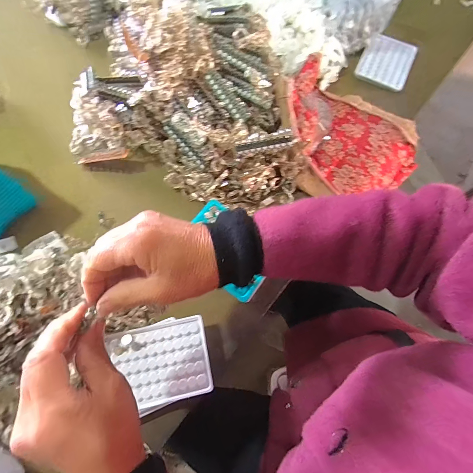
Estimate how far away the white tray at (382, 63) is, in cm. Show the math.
Edges: (362, 52), (410, 70)
Real size ≈ 10.5 cm
Size in pixels = √((410 - 362)² + (70 - 52)²) = 51 px
Focal length ≈ 290 px
Depth = focal length × real size / size in pixels = 290 × 10.5 / 51 = 59.7 cm
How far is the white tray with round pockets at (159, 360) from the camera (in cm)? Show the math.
Edges: (111, 361), (205, 336)
Real size ≈ 12.5 cm
Size in pixels = √((205 - 111)² + (361 - 336)²) = 97 px
Depth = focal length × real size / size in pixels = 290 × 12.5 / 97 = 37.4 cm
